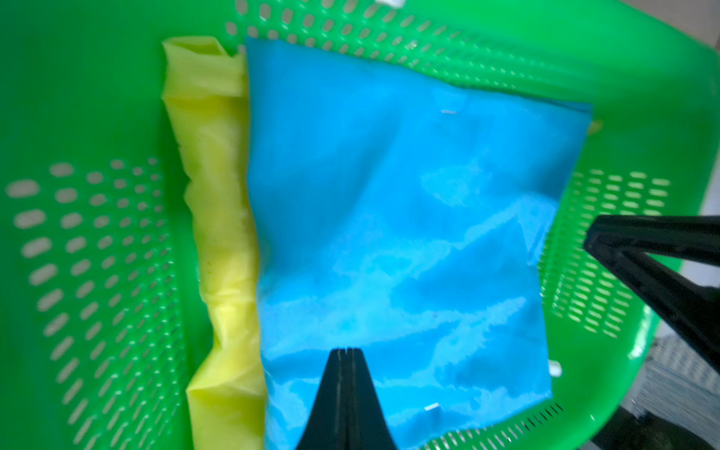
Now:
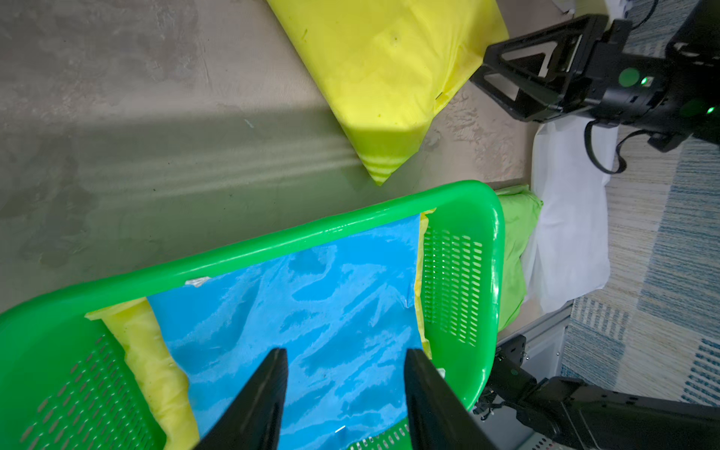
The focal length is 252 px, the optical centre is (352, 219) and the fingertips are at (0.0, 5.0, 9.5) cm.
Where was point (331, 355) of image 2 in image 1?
[443, 290]
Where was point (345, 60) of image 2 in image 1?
out of view
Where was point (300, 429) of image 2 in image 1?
[391, 385]
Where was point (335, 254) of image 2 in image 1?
[488, 125]
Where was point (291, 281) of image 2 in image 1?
[428, 143]
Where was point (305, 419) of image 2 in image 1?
[399, 372]
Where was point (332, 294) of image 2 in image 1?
[460, 198]
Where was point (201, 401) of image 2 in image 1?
[271, 299]
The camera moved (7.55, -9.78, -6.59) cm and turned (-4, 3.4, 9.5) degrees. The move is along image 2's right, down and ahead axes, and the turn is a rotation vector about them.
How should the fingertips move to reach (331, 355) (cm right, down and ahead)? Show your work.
In image 1: (443, 290)
Lens distortion: small
Without the rotation = (443, 290) rotated by (4, -3.4, -9.5) degrees = (434, 256)
Disparity in x = 434 - 331 = 103 px
Pixels from centre = 434 - 352 = 82 px
Depth = (focal length * move right - pixels from centre * move ahead) / disparity = (252 * 7.55 - 82 * (-6.59)) / 103 = (1902.6 - (-540.38)) / 103 = 2442.98 / 103 = 23.7 cm
Right of the camera ≈ -2.0 cm
Down from the camera ≈ 12.0 cm
From the fingertips = (right, down, depth) - fingertips = (-2.0, 12.0, 23.7) - (0.0, 5.0, 9.5) = (-2.0, 7.0, 14.2) cm
Between the fingers? no
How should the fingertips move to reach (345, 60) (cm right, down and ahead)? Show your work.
In image 1: out of view, so can't triangulate
Depth by eye ≈ 20.3 cm
Right of the camera ≈ -0.6 cm
Down from the camera ≈ -12.1 cm
From the fingertips = (right, down, depth) - fingertips = (-0.6, -12.1, 20.3) - (0.0, 5.0, 9.5) = (-0.6, -17.1, 10.8) cm
Between the fingers? no
